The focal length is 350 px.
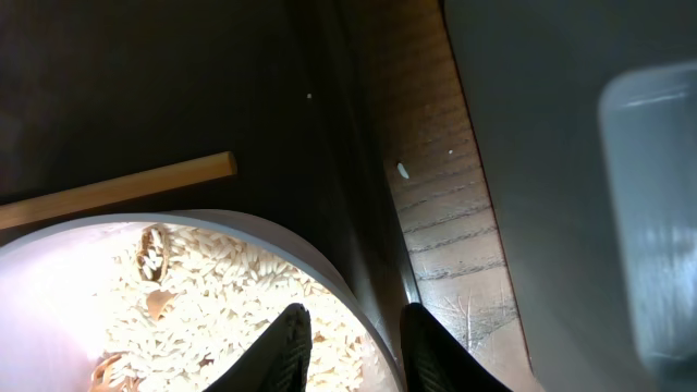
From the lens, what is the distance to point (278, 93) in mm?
113

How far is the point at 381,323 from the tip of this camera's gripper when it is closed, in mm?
39

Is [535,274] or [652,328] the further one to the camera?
[535,274]

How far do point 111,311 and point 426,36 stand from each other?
13.7 centimetres

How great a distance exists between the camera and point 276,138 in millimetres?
116

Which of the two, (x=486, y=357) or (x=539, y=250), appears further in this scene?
(x=486, y=357)

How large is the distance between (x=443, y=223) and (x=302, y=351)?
0.063m

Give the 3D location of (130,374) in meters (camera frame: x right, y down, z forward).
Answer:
(-0.076, 0.060, 0.119)

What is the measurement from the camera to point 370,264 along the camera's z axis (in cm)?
12.6

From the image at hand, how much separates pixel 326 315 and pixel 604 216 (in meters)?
0.083

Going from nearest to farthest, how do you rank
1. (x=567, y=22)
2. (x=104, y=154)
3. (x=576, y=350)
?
(x=567, y=22) < (x=576, y=350) < (x=104, y=154)

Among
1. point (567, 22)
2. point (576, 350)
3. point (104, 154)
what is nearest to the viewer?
point (567, 22)

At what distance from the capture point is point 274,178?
11.9 cm

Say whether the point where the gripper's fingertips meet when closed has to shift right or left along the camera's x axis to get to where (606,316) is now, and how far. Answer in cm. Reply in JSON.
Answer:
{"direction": "right", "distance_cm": 5.7}

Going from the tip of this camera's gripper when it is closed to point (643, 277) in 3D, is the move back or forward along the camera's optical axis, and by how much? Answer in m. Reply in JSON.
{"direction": "back", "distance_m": 0.031}

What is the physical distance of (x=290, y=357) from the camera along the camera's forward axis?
0.077m

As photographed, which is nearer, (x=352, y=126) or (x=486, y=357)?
(x=352, y=126)

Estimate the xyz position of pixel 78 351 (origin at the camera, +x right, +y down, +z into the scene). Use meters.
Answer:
(-0.093, 0.052, 0.119)

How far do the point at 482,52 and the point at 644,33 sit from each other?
4.8 centimetres

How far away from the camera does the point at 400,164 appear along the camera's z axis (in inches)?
4.66

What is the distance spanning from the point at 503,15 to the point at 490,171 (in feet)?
0.159

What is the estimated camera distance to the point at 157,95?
0.112 m

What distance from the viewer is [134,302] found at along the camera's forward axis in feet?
0.381

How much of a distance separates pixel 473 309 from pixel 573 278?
0.166 feet

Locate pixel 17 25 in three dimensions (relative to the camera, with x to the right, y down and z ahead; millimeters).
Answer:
(-102, -52, 107)

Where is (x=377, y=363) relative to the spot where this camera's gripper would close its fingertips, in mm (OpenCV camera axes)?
(10, 23, 25)

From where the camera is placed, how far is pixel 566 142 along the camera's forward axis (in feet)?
0.239
